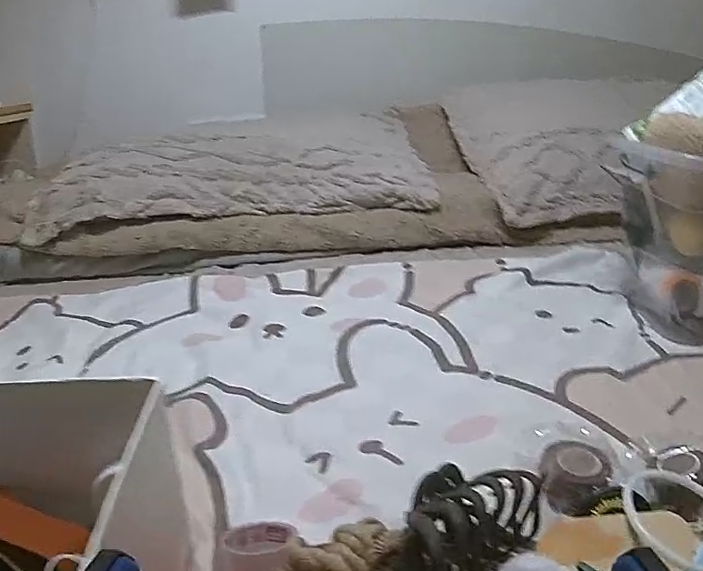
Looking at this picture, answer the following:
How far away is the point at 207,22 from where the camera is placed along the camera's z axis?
1128mm

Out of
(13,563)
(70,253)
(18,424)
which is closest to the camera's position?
(13,563)

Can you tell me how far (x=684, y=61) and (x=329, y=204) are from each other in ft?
3.616

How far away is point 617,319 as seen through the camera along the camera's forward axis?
0.578 metres

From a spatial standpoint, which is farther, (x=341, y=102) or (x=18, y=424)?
(x=341, y=102)

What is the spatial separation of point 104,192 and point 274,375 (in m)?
0.487

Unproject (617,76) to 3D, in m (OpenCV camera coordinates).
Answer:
(0.651, -0.556, 1.230)

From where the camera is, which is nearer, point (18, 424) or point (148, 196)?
point (18, 424)

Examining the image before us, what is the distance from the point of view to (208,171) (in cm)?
86.5

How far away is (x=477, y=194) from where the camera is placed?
2.982 ft

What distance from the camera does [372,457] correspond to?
1.253 ft

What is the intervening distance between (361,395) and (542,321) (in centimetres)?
23.5

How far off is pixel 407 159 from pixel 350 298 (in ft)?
1.323

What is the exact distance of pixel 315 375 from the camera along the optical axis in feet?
1.647

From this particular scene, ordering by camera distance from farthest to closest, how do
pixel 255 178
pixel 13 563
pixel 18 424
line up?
pixel 255 178 → pixel 18 424 → pixel 13 563

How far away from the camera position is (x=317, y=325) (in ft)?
1.925

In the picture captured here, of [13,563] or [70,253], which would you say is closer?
[13,563]

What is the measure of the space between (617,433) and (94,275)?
30.04 inches

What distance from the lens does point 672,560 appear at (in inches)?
8.41

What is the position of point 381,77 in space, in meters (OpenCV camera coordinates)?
(0.063, -0.471, 1.197)

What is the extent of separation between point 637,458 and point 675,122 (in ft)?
1.193

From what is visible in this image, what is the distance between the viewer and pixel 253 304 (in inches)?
25.62

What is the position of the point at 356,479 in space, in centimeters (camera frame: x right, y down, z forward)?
(0.3, 12.9, 35.8)
